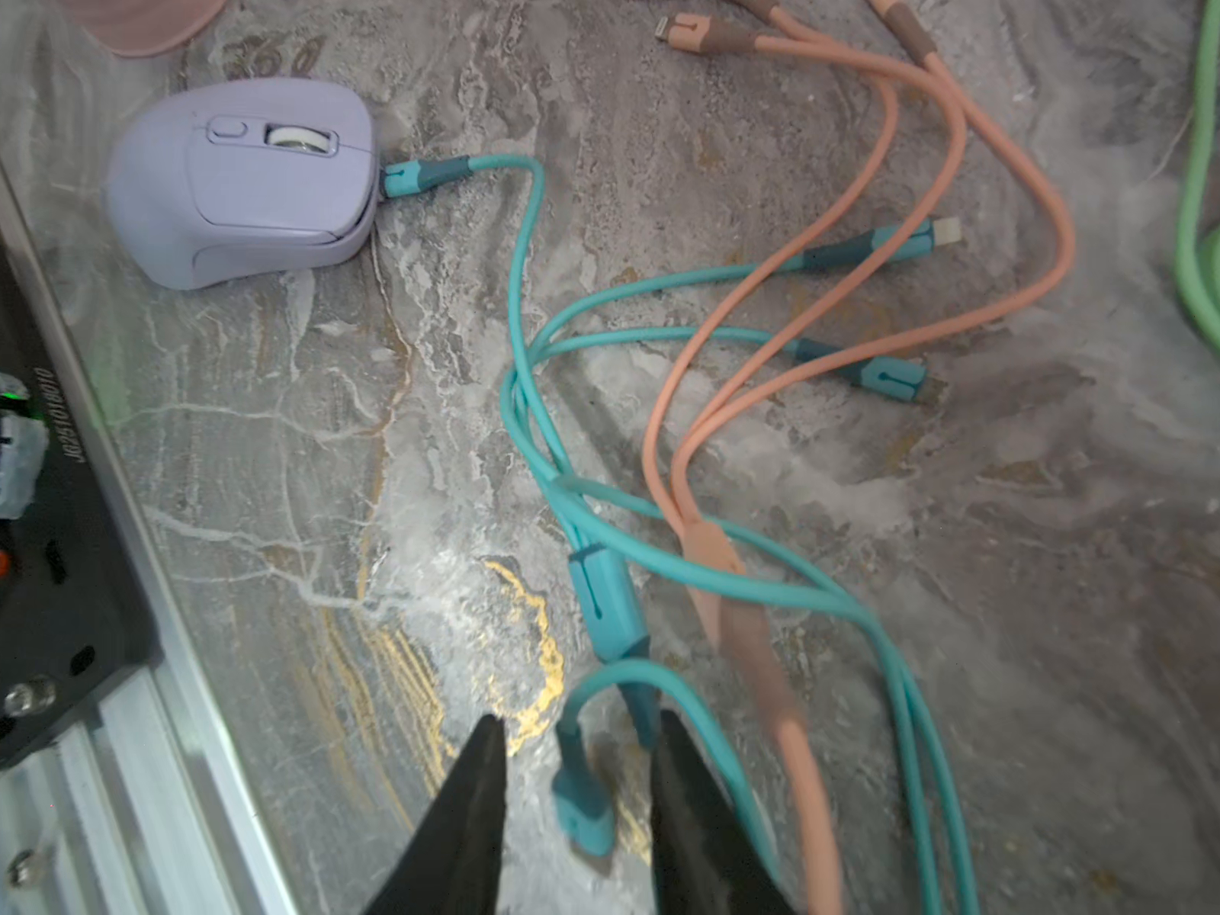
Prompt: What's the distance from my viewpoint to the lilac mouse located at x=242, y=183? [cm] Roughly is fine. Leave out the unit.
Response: 17

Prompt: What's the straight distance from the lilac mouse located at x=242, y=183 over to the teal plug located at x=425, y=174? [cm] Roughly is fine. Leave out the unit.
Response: 6

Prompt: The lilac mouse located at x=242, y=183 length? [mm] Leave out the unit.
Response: 99

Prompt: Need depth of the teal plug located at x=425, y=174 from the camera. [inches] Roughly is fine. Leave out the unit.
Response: 7

